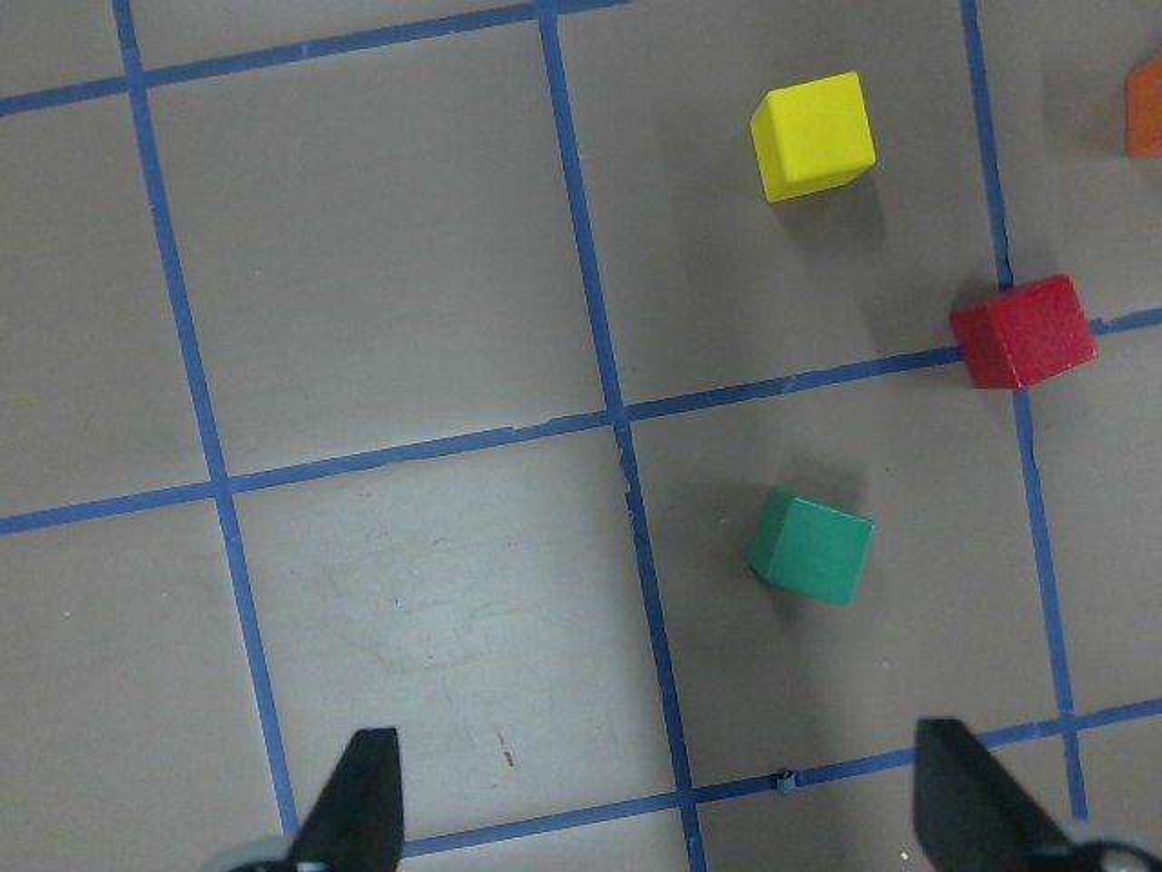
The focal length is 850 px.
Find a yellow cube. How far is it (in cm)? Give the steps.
Position in the image: (808, 128)
Edges: (756, 150), (868, 123)
Apparent size = √((868 − 756)² + (150 − 123)²) = 115 px
Actual size ≈ 6.0 cm
Depth = focal length × actual size ÷ apparent size = 850 × 6.0 ÷ 115 = 44.3 cm
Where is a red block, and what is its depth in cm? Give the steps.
Position in the image: (1023, 336)
Edges: (1007, 293), (1042, 380)
Apparent size = √((1042 − 1007)² + (380 − 293)²) = 94 px
Actual size ≈ 5.2 cm
Depth = focal length × actual size ÷ apparent size = 850 × 5.2 ÷ 94 = 47.0 cm
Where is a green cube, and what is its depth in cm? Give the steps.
Position in the image: (812, 545)
Edges: (760, 531), (863, 565)
Apparent size = √((863 − 760)² + (565 − 531)²) = 108 px
Actual size ≈ 5.9 cm
Depth = focal length × actual size ÷ apparent size = 850 × 5.9 ÷ 108 = 46.4 cm
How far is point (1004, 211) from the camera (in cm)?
49.6
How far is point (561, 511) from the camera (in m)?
0.510
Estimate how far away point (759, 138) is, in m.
0.476
